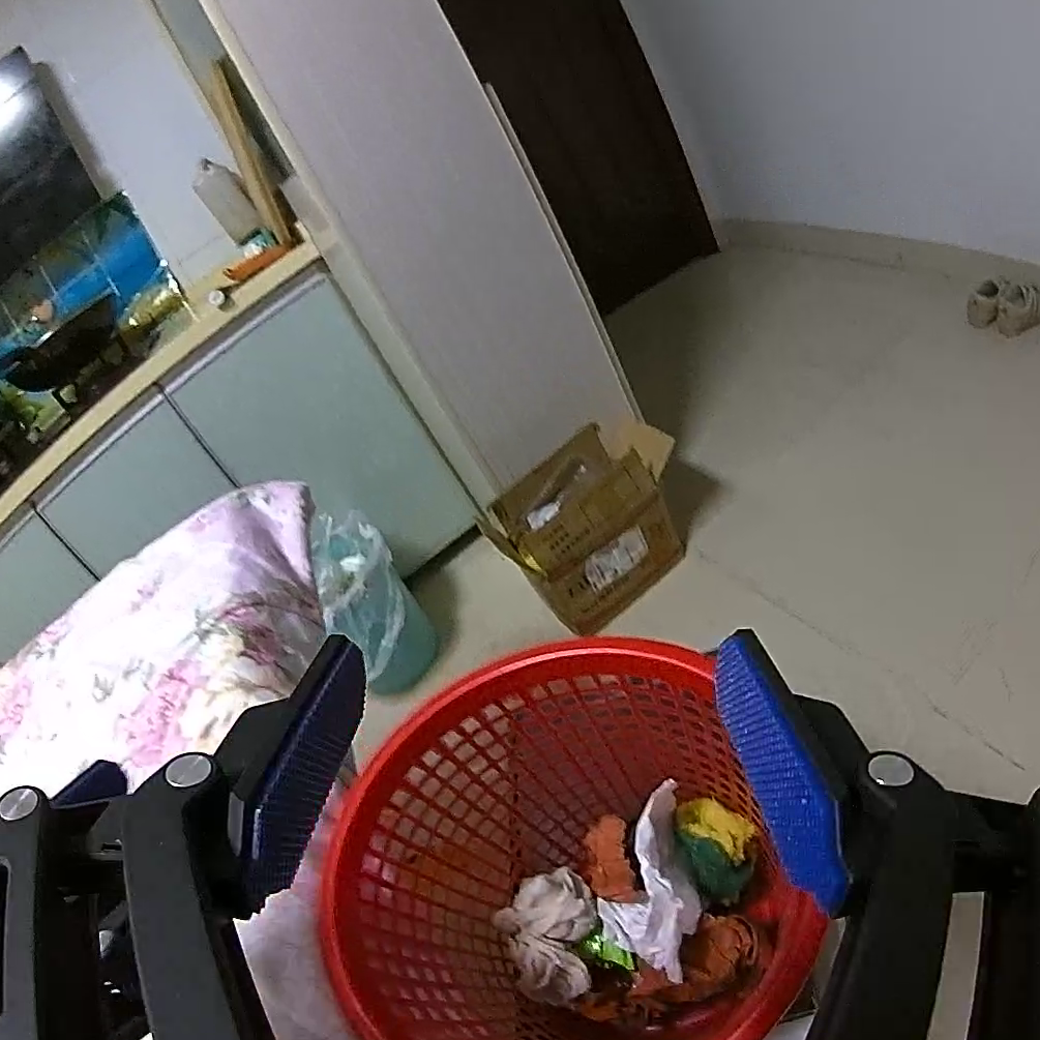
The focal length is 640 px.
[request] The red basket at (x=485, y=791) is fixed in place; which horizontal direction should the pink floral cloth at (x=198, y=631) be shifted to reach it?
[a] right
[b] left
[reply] a
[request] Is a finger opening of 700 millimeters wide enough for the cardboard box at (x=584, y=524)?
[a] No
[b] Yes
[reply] b
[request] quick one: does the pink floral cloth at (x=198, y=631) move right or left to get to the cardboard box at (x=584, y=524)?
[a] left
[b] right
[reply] b
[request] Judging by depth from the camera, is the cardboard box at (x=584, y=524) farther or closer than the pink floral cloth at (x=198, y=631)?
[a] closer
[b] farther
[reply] b
